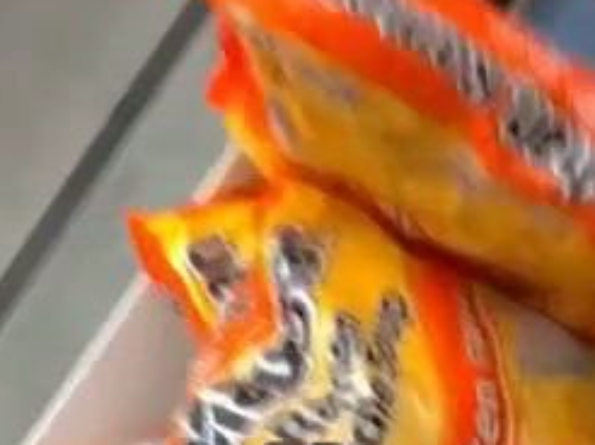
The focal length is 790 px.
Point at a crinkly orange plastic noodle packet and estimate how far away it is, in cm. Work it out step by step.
Position in the image: (388, 90)
Edges: (439, 245), (562, 59)
Span in pixels = √((562 - 439)² + (245 - 59)²) = 223 px
Real span ≈ 3.6 cm
Distance = focal length · real span / span in pixels = 790 · 3.6 / 223 = 12.8 cm
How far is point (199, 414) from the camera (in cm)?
14.6
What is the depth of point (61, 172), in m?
1.668
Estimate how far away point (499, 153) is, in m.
0.127
